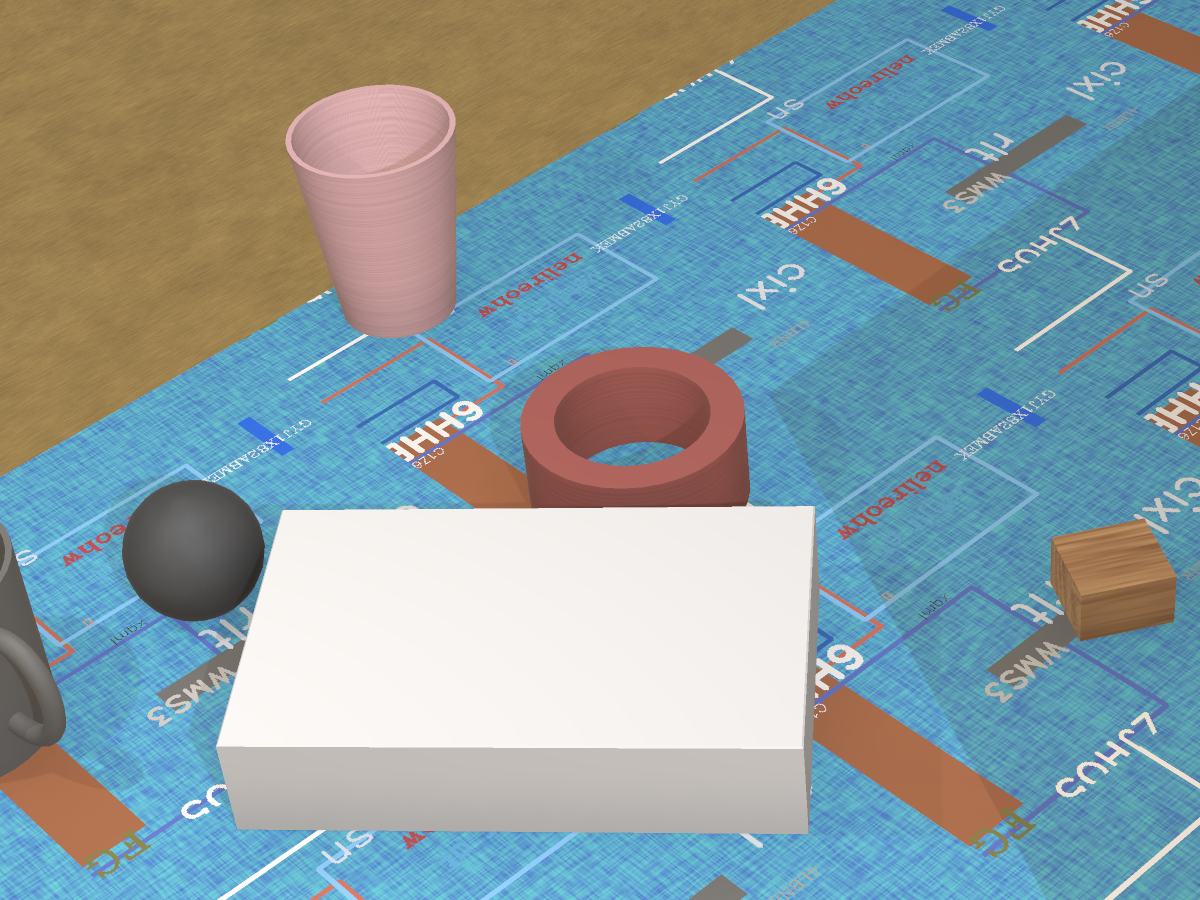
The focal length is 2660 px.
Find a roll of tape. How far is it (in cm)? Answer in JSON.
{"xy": [636, 413], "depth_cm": 133.0}
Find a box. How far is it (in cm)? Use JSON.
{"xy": [530, 672], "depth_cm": 114.4}
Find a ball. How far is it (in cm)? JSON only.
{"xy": [193, 550], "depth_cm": 122.4}
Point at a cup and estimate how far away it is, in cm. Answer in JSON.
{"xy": [383, 213], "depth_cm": 136.6}
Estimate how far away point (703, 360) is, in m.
1.31
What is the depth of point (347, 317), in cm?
143.9
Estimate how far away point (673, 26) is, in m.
3.43
